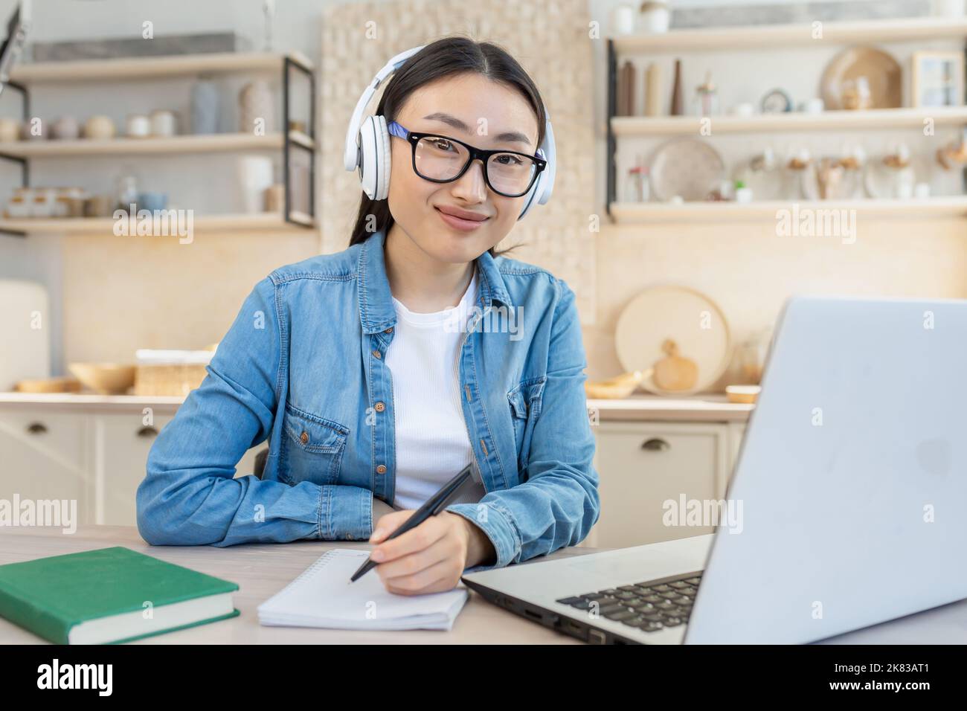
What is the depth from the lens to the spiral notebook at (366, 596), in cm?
77.6
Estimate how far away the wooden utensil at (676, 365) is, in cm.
322.1
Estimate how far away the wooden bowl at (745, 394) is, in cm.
287.9
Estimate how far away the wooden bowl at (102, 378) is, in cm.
317.8
